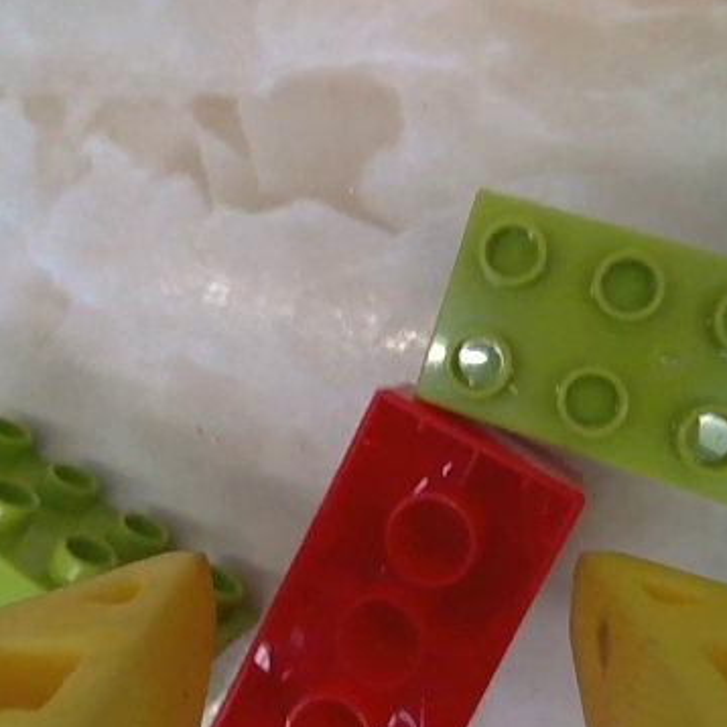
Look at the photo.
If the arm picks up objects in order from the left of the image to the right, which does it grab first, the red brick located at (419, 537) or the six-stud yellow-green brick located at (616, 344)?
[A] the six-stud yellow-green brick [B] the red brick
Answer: [B]
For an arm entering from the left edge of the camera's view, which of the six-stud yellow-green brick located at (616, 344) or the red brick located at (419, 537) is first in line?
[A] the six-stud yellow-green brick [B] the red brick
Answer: [B]
